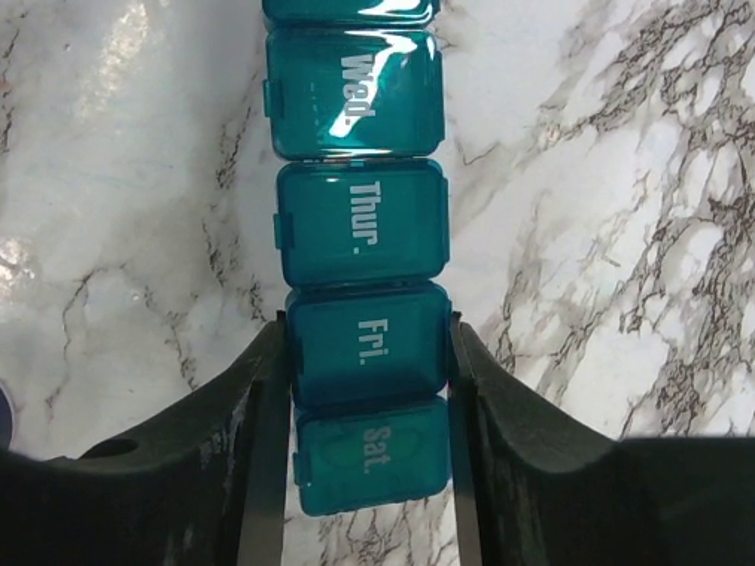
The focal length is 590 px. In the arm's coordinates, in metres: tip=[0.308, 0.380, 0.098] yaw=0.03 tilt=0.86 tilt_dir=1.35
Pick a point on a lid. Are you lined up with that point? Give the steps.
Lid: at (349, 94)
Where the gripper would land, going straight down: (373, 339)
Gap right in the picture ≈ -0.009 m
Gap up in the picture ≈ 0.058 m
Picture right, in the arm's axes = (cos(yaw), sin(yaw)) = (cos(0.03), sin(0.03)) = (1.000, 0.030)
Picture up, in the arm's axes = (-sin(yaw), cos(yaw)) = (-0.030, 1.000)
Move = gap right · picture right + gap up · picture up = -0.009 · (1.000, 0.030) + 0.058 · (-0.030, 1.000) = (-0.011, 0.058) m
New position = tip + move = (0.308, 0.380) + (-0.011, 0.058) = (0.297, 0.438) m
Distance to move = √((-0.011)² + 0.058²) = 0.059 m
Lined up (within 0.02 m)? 0.059 ≥ 0.02, so no
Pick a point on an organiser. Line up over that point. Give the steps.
Organiser: at (358, 460)
Where the gripper would land, going straight down: (373, 339)
Gap right in the picture ≈ -0.006 m
Gap up in the picture ≈ -0.028 m
Picture right, in the arm's axes = (cos(yaw), sin(yaw)) = (cos(0.03), sin(0.03)) = (1.000, 0.030)
Picture up, in the arm's axes = (-sin(yaw), cos(yaw)) = (-0.030, 1.000)
Move = gap right · picture right + gap up · picture up = -0.006 · (1.000, 0.030) + (-0.028) · (-0.030, 1.000) = (-0.005, -0.028) m
New position = tip + move = (0.308, 0.380) + (-0.005, -0.028) = (0.303, 0.352) m
Distance to move = √((-0.005)² + (-0.028)²) = 0.028 m
Lined up before moving (within 0.02 m)? 0.028 ≥ 0.02, so no
